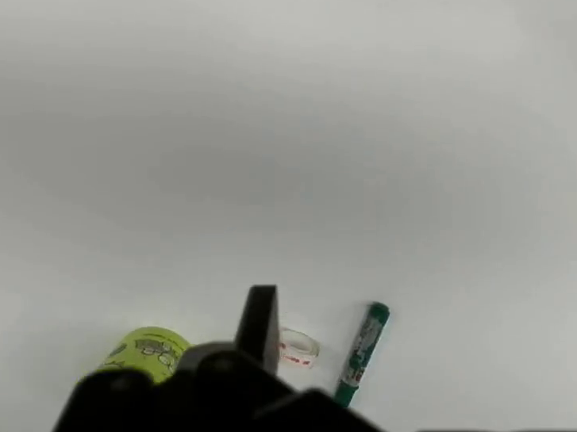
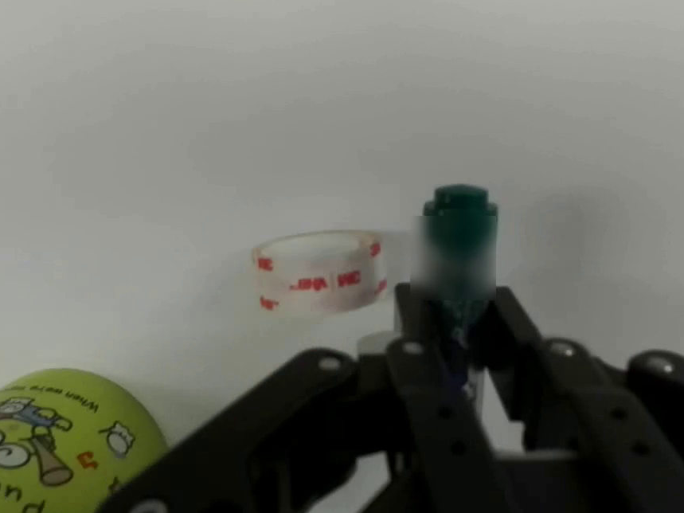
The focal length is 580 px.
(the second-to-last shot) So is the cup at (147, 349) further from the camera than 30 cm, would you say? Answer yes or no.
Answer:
Yes.
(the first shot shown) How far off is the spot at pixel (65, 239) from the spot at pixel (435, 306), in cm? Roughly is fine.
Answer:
35 cm.
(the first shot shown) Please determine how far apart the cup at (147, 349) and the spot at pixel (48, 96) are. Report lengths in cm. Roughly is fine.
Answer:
24 cm.
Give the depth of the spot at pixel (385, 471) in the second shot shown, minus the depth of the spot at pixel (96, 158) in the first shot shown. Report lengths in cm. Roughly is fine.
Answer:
-30 cm.
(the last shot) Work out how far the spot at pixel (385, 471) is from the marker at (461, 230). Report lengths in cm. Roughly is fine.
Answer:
13 cm.
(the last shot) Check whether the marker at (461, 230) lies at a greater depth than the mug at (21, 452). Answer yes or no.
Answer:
No.
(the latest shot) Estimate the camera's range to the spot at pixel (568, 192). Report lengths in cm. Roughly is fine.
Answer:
20 cm.
